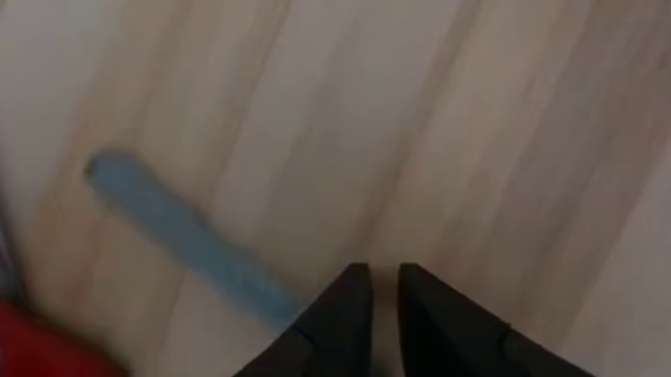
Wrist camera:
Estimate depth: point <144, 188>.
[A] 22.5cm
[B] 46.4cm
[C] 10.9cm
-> [C] 10.9cm
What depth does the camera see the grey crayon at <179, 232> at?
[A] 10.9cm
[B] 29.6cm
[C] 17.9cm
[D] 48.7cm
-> [A] 10.9cm
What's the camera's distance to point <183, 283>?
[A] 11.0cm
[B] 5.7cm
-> [A] 11.0cm
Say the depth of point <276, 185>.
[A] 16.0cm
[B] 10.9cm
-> [B] 10.9cm
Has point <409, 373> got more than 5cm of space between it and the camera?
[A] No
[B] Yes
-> [B] Yes
